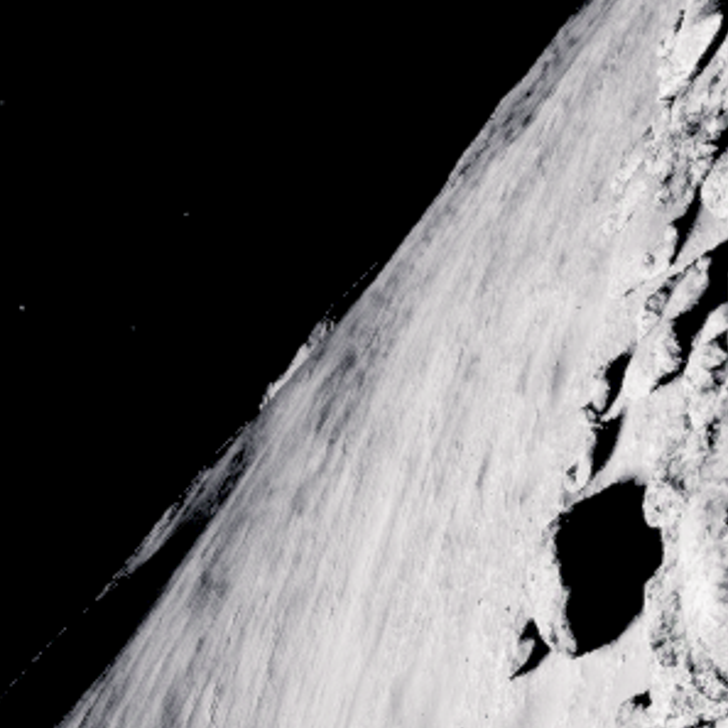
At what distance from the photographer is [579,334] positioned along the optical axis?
8.86m

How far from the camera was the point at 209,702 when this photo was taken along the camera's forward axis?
28008 mm

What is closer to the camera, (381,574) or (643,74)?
(643,74)

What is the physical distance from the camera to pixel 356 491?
2345 centimetres

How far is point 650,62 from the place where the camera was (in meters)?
12.6

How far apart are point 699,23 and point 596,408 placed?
3659mm

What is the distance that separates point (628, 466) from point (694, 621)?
2802mm

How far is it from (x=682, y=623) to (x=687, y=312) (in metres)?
2.81

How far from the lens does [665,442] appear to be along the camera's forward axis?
16.8 feet

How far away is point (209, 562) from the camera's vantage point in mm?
54243

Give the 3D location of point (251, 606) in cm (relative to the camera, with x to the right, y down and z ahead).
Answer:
(-470, 1003, 3113)

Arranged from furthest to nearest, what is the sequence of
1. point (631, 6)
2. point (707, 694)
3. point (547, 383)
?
1. point (631, 6)
2. point (547, 383)
3. point (707, 694)

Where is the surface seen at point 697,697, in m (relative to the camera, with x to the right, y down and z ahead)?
(1.18, 1.24, 3.06)

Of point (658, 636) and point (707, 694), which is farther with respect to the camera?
point (658, 636)

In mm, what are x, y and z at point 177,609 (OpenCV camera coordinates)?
(-13470, 17750, 53612)

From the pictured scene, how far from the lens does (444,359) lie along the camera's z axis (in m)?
20.4

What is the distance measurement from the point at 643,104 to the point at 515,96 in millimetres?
78031

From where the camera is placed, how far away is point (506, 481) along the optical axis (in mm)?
9066

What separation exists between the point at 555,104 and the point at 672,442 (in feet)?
97.0

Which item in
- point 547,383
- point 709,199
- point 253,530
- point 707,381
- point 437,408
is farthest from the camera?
point 253,530

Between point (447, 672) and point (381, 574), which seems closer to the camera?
point (447, 672)

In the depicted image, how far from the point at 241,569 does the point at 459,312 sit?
2308cm

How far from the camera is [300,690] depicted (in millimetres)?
16670
